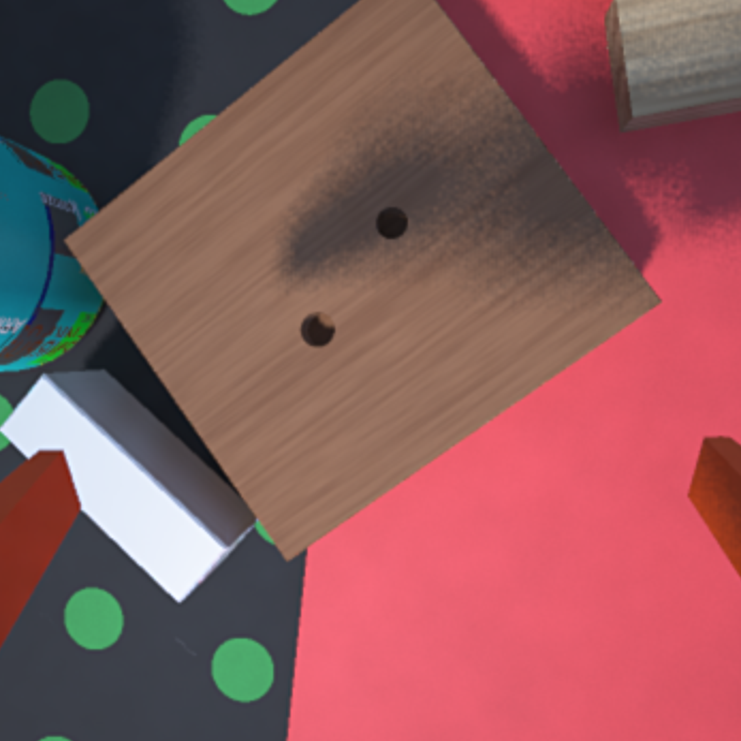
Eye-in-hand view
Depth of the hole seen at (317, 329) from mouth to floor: 1 cm
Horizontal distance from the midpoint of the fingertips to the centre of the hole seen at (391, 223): 5 cm
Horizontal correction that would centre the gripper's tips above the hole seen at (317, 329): 3 cm
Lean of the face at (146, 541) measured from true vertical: 90 deg
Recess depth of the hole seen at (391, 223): 1 cm
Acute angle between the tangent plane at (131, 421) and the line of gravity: 0 deg
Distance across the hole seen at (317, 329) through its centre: 1 cm
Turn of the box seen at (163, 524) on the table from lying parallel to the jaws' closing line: 43 deg
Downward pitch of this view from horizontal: 83 deg
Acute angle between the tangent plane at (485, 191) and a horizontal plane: 0 deg
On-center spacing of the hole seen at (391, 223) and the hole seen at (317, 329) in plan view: 3 cm
